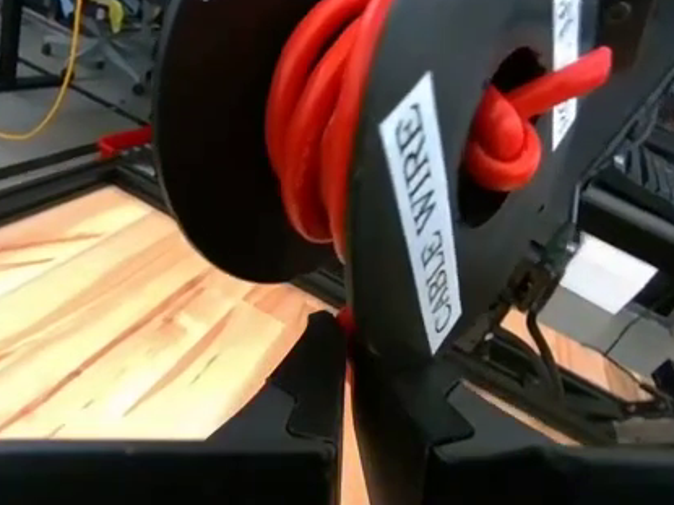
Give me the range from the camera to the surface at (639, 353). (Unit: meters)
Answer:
Approximately 2.708m
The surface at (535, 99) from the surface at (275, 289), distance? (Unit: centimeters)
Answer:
Approximately 40.7cm
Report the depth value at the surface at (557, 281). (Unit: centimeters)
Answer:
Approximately 42.8cm
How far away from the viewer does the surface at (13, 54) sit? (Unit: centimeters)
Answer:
Approximately 234.7cm
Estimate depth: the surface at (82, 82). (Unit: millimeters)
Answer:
Approximately 2812mm
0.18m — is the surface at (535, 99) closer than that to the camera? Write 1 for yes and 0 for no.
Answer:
1
